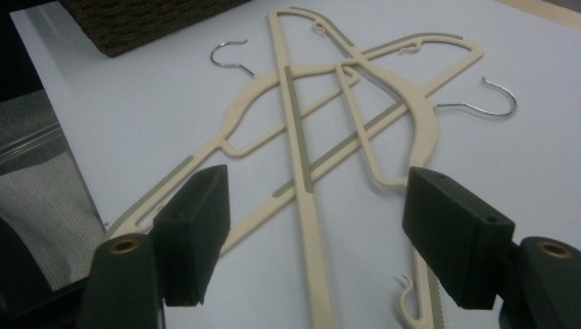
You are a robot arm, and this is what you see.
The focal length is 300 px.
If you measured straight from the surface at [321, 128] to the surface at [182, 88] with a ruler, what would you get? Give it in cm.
14.8

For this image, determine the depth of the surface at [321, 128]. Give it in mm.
260

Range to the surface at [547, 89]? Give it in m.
0.279

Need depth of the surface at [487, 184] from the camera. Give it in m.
0.220

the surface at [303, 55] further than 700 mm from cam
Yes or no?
no

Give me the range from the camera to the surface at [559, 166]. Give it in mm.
226

